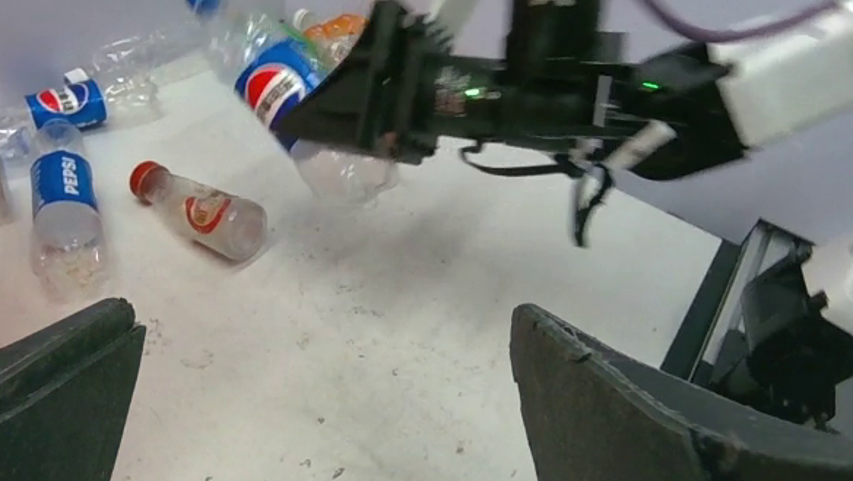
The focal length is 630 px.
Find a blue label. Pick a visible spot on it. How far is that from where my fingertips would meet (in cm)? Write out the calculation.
Where the fingertips would meet: pixel (321, 313), depth ≈ 14.9 cm
Blue label: pixel (73, 103), depth ≈ 68.8 cm
Ahead = object depth - fingertip depth = 68.8 - 14.9 = 53.9 cm
Right of the fingertips ≈ -28.9 cm
Down from the fingertips ≈ -16.8 cm
Total distance = sqrt(ahead^2 + right^2 + down^2) = sqrt(53.9^2 + (-28.9)^2 + (-16.8)^2) = 63.4 cm
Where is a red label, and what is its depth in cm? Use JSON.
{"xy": [206, 208], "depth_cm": 57.3}
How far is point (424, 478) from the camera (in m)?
0.462
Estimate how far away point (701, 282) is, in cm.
65.6
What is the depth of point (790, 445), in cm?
6.7
